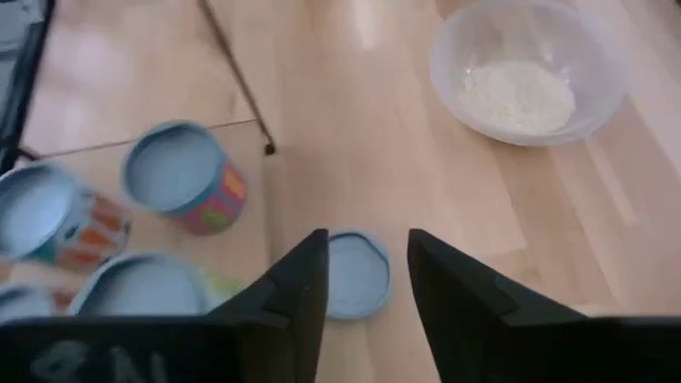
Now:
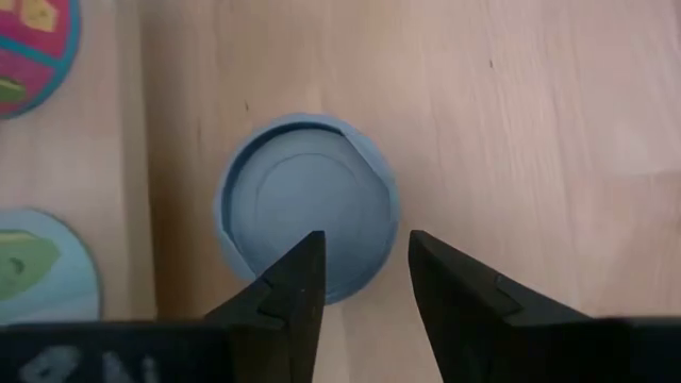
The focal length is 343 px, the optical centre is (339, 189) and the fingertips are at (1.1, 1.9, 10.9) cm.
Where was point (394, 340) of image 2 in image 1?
[399, 350]
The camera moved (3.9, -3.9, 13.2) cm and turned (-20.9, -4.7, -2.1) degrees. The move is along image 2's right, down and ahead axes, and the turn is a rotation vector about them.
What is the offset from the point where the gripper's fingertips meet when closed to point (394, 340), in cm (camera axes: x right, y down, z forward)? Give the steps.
Match in image 1: (399, 350)
Lens distortion: small
Corrected for the turn = (399, 350) rotated by (20.9, 4.7, 2.1) degrees = (418, 218)
Shift in y = 218 - 340 = -122 px
Pixels from centre = 218 - 189 = 29 px
Depth = (focal length * move down - pixels from centre * move ahead) / shift = (343 * (-3.9) - 29 * 13.2) / (-122) = (-1337.7 - 382.8) / (-122) = -1720.5 / (-122) = 14.1 cm
Right of the camera = (x - centre x) * depth / focal length = (394 - 339) * 14.1 / 343 = 2.3 cm
Down from the camera = (y - centre y) * depth / focal length = (340 - 189) * 14.1 / 343 = 6.2 cm
Offset = (right, down, depth) - fingertips = (2.3, 6.2, 14.1) - (1.1, 1.9, 10.9) = (1.2, 4.3, 3.2) cm
Between the fingers? no
